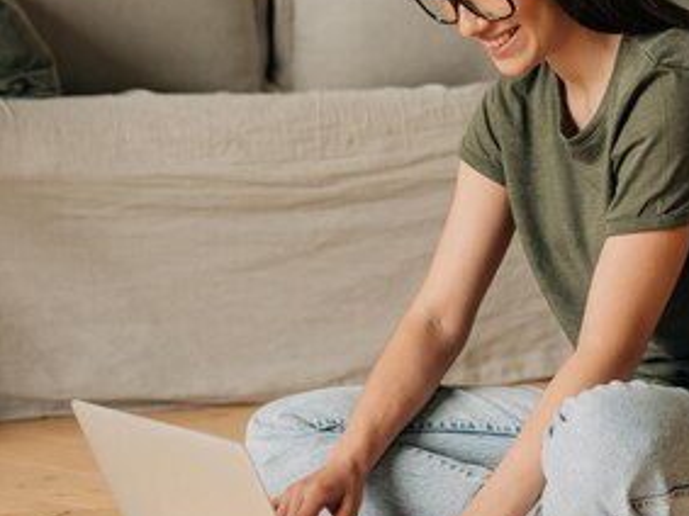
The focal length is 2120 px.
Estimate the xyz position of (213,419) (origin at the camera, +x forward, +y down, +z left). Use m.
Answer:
(3.24, 0.25, 0.20)

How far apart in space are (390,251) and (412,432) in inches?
38.7

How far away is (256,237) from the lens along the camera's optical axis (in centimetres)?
331

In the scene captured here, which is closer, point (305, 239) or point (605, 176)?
point (605, 176)

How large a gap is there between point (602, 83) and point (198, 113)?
4.05 ft

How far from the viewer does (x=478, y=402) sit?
243cm

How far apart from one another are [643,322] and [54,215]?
1361 mm

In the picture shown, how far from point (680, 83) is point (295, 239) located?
1300 mm

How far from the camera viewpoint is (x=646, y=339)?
2.10 meters

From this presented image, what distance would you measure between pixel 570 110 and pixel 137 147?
1170 mm

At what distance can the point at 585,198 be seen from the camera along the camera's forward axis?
222cm

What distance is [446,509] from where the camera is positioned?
232 cm

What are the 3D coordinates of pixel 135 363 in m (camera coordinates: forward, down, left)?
(3.27, 0.16, 0.32)

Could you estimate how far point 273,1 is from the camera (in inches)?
156

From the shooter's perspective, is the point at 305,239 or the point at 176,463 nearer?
the point at 176,463

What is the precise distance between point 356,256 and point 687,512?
4.36ft

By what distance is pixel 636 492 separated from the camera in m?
2.06

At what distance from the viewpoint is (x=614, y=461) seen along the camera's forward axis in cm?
204

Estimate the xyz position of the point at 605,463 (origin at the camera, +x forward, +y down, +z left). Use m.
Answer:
(2.04, 0.20, -0.25)

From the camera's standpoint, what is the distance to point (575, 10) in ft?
6.97

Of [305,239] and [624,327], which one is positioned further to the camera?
[305,239]
